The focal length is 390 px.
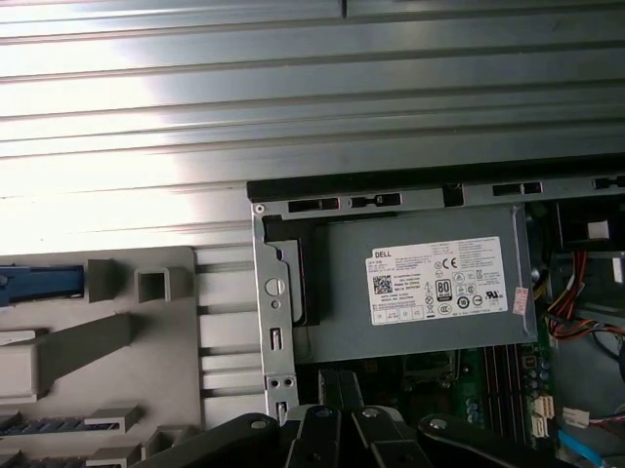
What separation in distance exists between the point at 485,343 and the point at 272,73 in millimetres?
311

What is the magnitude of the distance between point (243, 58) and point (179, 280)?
22.7 centimetres

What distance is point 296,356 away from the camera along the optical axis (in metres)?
0.212

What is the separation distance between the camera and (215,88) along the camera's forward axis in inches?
15.00

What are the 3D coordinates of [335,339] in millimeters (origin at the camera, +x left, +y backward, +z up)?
(-13, -214, -56)

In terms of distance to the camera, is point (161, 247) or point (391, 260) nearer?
point (391, 260)

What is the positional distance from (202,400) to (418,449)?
32.3 cm

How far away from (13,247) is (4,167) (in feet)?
0.261

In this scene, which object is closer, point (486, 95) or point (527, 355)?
point (527, 355)

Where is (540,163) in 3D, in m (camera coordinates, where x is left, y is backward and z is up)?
(-0.125, -0.211, 0.042)

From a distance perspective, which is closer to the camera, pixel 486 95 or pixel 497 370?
pixel 497 370

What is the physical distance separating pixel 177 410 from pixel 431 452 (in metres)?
0.324

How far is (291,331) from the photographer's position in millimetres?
199

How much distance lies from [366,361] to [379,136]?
21.4cm

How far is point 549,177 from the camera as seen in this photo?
0.690 feet

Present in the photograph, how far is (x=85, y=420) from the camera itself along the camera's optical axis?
334 mm

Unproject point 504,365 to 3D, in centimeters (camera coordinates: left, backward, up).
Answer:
(-17.5, -35.0, -11.5)

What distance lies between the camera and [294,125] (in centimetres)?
38.0

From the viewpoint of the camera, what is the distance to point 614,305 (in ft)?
1.111

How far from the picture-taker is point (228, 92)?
1.250ft

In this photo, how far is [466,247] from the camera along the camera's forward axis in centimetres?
21.7
